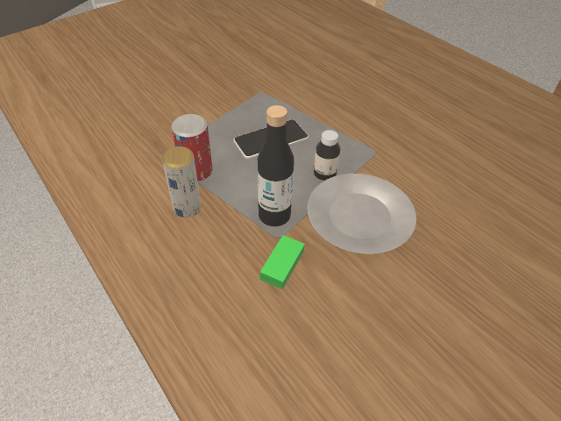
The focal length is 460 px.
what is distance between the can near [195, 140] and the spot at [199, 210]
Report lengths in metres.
About 0.128 m, straight-line.
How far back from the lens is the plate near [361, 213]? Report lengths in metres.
Maybe 0.855 m.
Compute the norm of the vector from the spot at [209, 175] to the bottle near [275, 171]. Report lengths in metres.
~0.223 m
